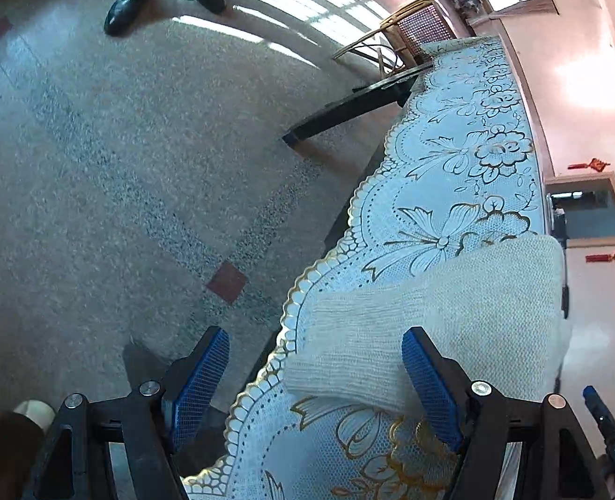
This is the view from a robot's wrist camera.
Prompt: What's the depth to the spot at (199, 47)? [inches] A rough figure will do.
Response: 30 in.

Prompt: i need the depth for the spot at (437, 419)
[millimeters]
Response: 73 mm.

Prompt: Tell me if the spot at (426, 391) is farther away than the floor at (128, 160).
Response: No.

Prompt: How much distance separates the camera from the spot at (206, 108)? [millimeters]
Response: 779 mm.

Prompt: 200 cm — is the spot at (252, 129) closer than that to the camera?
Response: Yes.

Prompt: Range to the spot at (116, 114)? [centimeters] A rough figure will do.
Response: 60 cm.

